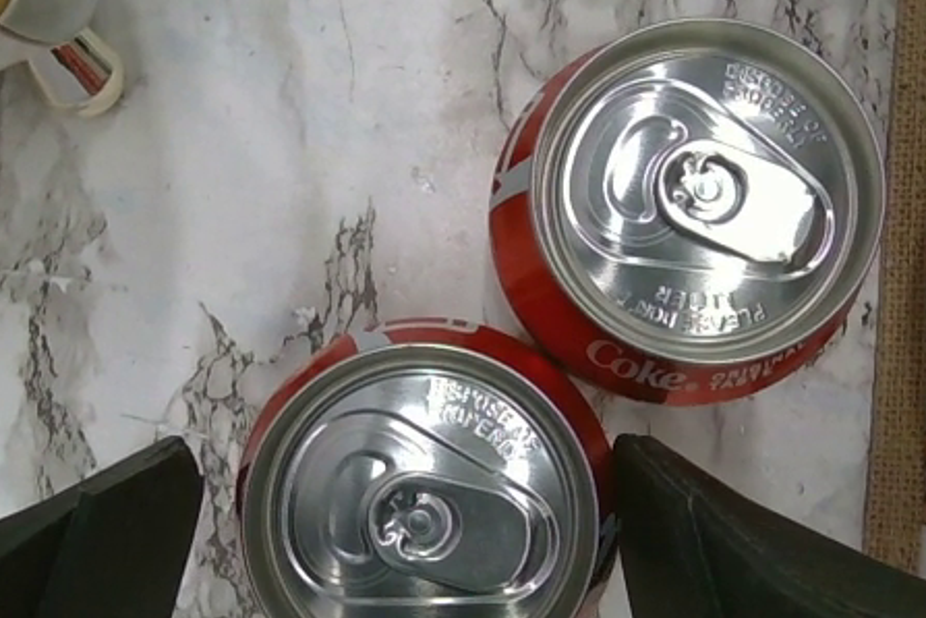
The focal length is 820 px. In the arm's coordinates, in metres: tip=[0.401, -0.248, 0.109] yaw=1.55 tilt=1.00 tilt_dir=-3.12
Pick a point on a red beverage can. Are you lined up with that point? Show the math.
Red beverage can: pixel (423, 480)
Where the gripper would land if it went straight down: (403, 456)
Offset right in the picture ≈ 0.006 m
Offset up in the picture ≈ -0.004 m
Picture right, in the arm's axes = (cos(yaw), sin(yaw)) = (cos(1.55), sin(1.55)) = (0.021, 1.000)
Picture up, in the arm's axes = (-sin(yaw), cos(yaw)) = (-1.000, 0.021)
Move = offset right × picture right + offset up × picture up = 0.006 × (0.021, 1.000) + (-0.004) × (-1.000, 0.021) = (0.004, 0.006) m
Target = tip + move = (0.401, -0.248) + (0.004, 0.006) = (0.405, -0.242) m
Length of the move = √(0.004² + 0.006²) = 0.007 m
Lined up (within 0.02 m)? 0.007 < 0.02, so yes
